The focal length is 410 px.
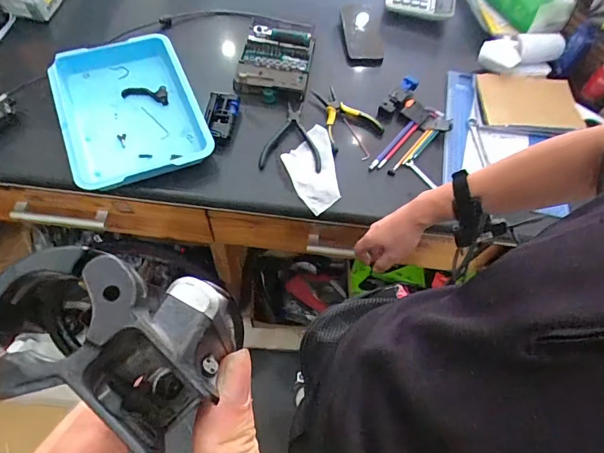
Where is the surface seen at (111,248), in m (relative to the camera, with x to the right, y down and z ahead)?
(-0.502, 0.059, 1.084)

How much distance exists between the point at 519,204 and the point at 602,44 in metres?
0.593

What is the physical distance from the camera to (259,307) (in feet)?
3.931

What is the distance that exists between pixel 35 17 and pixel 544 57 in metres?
1.075

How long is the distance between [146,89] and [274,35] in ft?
0.914

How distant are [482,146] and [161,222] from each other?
654 millimetres

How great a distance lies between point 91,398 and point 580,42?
1102mm

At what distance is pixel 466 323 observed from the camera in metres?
0.281

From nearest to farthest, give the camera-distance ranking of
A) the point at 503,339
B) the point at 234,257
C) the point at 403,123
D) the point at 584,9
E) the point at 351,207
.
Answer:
the point at 503,339, the point at 351,207, the point at 403,123, the point at 584,9, the point at 234,257

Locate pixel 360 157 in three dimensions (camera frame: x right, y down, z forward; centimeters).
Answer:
(10.7, -12.7, 75.8)

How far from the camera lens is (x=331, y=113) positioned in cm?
79.8

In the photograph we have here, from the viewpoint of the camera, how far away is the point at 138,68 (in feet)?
2.614

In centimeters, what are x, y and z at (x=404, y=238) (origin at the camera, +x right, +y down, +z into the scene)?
(15.1, 1.9, 60.8)

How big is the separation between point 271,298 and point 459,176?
2.462 ft

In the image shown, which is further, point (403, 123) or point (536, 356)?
point (403, 123)

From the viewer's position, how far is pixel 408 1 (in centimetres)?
100.1

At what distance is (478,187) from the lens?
0.545 metres

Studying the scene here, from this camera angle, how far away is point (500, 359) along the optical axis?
0.236 meters

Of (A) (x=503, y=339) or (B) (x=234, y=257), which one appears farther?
(B) (x=234, y=257)

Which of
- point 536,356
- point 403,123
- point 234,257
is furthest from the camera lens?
point 234,257

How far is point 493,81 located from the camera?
2.929 feet

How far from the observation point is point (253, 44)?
2.742 feet
